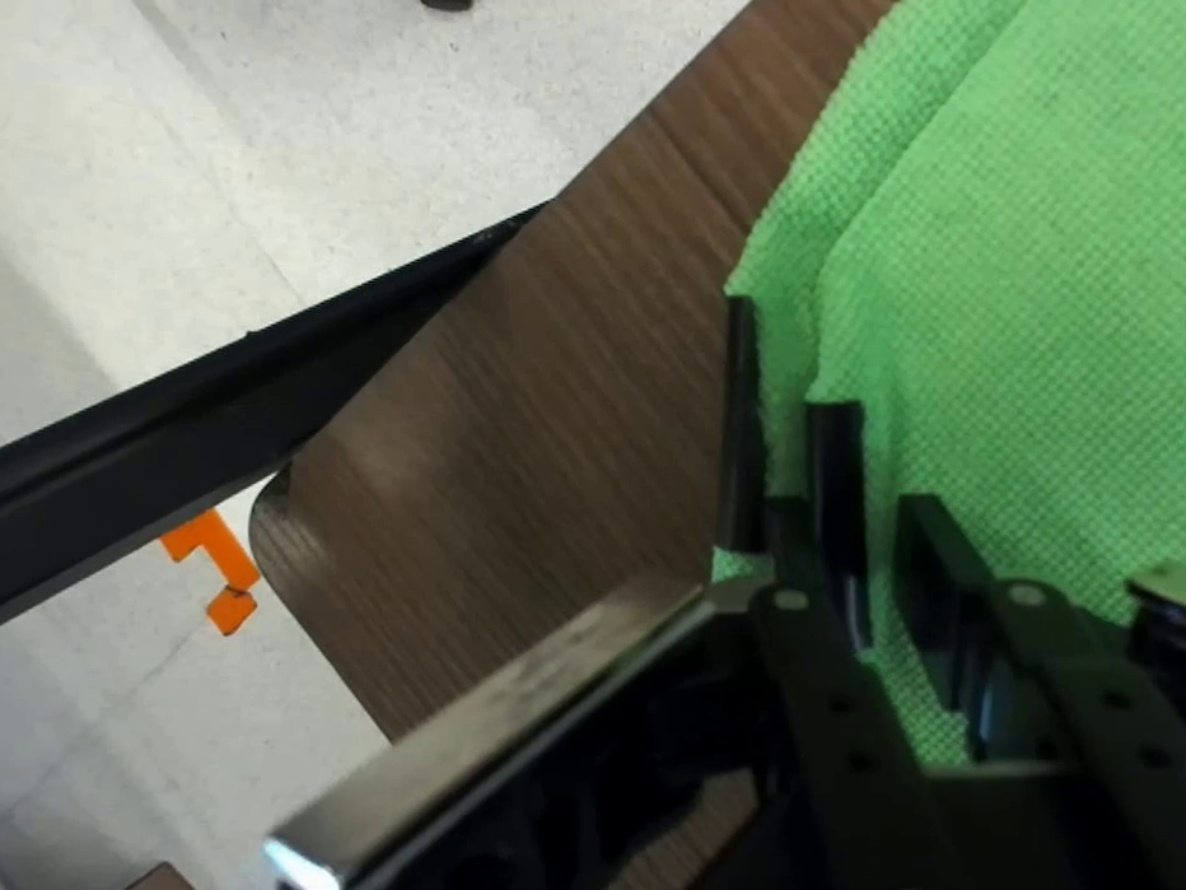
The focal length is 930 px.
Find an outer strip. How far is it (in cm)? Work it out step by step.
Pixel: (742, 420)
Edge pixels: (741, 296), (741, 553)
Apparent span = 553 - 296 = 257 px
Real span ≈ 4.8 cm
Distance from the camera = focal length · real span / apparent span = 930 · 4.8 / 257 = 17.4 cm
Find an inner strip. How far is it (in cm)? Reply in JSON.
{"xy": [836, 471], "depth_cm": 16.7}
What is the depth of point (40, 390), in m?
1.12
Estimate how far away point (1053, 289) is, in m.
0.16
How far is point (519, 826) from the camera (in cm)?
9.5
